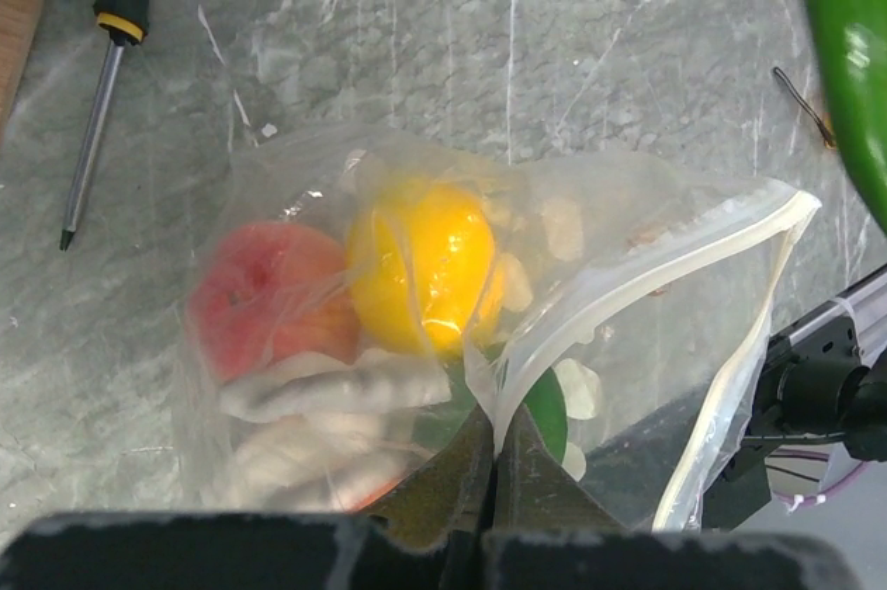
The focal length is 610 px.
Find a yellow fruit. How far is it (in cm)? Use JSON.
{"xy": [419, 231], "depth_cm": 24.7}
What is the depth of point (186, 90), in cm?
28.8
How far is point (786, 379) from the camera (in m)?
0.505
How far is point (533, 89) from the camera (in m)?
0.385
